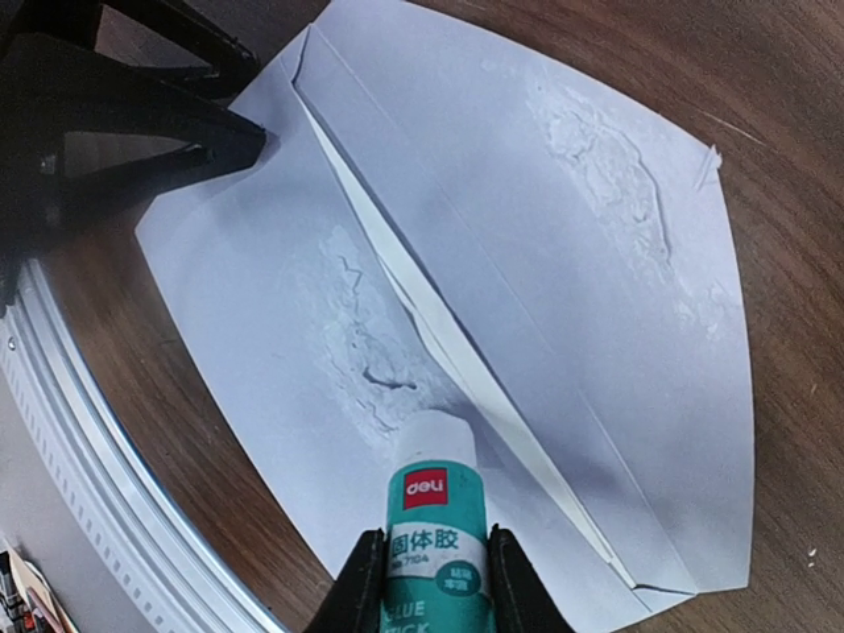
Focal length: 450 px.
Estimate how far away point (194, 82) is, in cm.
12.5
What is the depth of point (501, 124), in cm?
11.0
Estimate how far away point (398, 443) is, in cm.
10.7
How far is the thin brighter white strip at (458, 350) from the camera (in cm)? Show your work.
Actual span ≈ 1.1 cm
Opposite edges: (439, 364), (470, 342)
Span in pixels = sqrt((470 - 439)^2 + (364 - 342)^2) = 38 px
Distance from the camera = focal length * actual span / span in pixels = 450 * 1.1 / 38 = 13.0 cm
